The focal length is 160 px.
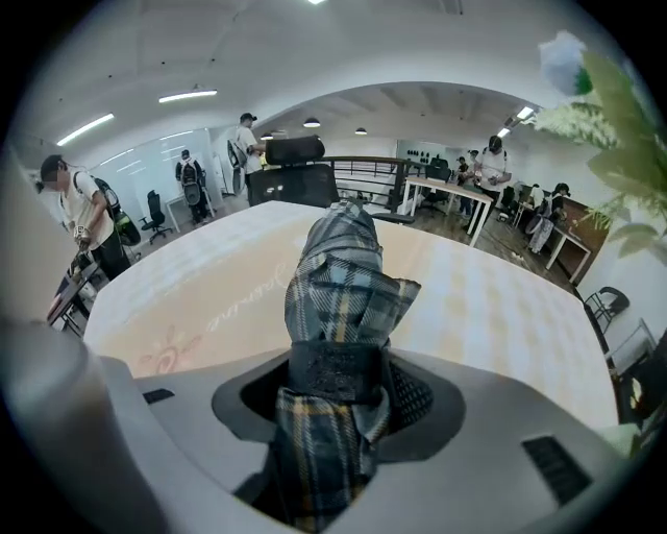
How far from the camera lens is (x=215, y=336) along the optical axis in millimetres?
166

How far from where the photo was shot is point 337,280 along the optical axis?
0.079 meters

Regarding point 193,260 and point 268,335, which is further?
point 193,260

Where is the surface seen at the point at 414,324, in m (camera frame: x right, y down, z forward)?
(0.099, 0.071, 0.181)

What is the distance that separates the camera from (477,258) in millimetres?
294

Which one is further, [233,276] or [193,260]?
[193,260]

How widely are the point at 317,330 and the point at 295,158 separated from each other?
95.4 cm

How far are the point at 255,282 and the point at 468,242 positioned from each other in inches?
114.93

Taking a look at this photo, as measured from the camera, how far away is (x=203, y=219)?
3.270 meters

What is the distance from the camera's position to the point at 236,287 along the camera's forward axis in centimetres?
23.8

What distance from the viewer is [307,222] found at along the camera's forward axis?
444 mm

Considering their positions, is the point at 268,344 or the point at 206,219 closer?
the point at 268,344

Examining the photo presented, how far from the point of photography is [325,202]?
0.892 meters

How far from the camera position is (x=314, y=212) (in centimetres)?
52.1

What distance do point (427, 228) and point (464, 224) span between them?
110.5cm

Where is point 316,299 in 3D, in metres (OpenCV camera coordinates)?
(-0.010, 0.016, 0.081)

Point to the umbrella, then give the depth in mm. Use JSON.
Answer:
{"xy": [339, 283], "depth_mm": 79}

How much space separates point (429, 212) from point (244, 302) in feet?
12.382
